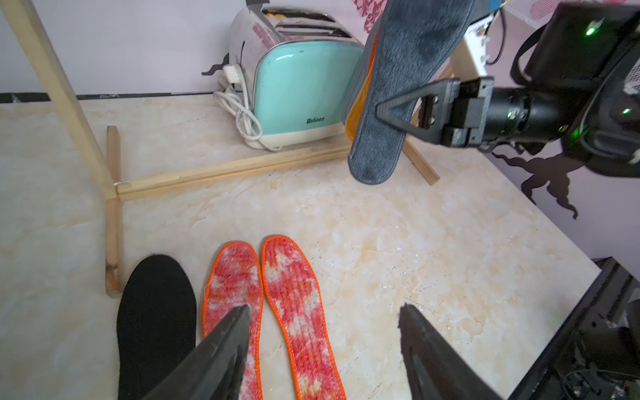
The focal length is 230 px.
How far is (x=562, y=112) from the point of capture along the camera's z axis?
233mm

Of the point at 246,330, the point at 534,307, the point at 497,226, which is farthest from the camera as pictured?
the point at 497,226

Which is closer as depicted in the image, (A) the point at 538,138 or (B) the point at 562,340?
(A) the point at 538,138

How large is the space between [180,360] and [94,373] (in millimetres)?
80

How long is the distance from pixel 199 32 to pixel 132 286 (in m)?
0.459

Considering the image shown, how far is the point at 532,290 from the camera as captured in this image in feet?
1.489

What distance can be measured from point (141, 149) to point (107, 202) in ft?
0.398

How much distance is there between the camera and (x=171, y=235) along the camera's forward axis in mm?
331

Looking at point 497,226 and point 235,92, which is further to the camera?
point 497,226

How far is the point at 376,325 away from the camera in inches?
13.50

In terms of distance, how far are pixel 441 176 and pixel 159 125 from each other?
63.3 centimetres

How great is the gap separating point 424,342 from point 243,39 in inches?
17.96

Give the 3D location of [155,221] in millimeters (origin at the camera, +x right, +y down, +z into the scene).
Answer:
(-242, 28, 335)

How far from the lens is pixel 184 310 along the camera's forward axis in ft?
0.928

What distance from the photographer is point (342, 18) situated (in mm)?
578

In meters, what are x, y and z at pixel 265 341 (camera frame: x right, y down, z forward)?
(-0.070, 0.168, 0.297)

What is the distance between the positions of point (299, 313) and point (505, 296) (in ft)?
1.281

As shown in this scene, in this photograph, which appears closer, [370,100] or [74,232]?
[370,100]

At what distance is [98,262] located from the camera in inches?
11.42

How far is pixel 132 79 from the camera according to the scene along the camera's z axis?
0.462 meters

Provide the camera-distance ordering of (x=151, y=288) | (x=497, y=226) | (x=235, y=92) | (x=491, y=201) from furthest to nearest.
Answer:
1. (x=491, y=201)
2. (x=497, y=226)
3. (x=235, y=92)
4. (x=151, y=288)

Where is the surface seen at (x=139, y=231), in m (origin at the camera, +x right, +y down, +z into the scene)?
(-0.254, 0.040, 0.322)

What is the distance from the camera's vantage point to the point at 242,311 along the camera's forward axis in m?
0.094
